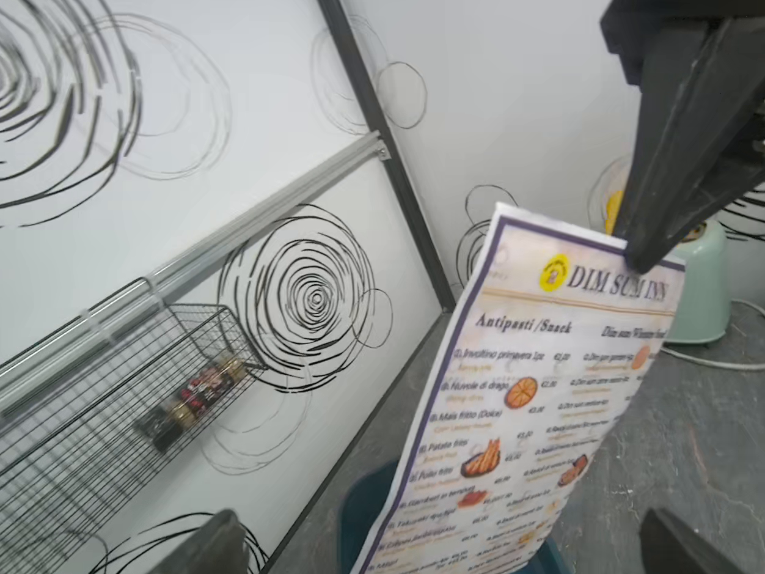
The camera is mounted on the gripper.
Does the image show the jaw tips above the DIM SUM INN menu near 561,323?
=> no
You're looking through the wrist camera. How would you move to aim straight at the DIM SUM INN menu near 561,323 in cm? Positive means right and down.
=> [+4.6, -0.7]
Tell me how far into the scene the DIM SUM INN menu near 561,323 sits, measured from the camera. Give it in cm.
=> 15.6
